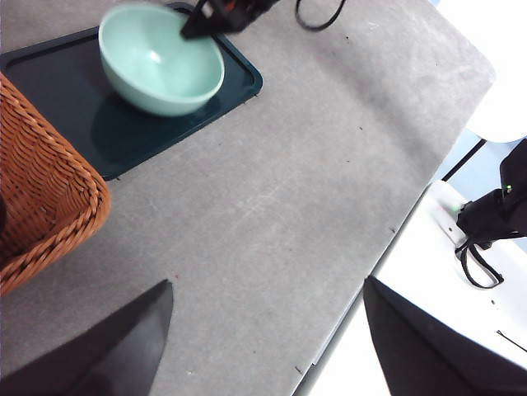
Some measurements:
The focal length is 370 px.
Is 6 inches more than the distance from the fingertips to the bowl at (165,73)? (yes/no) No
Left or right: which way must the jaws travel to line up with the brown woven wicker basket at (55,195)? Left
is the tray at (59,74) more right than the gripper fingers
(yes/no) No
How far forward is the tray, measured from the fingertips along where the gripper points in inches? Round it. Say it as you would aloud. Twelve inches
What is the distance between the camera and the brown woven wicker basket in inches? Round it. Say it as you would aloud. Twelve inches
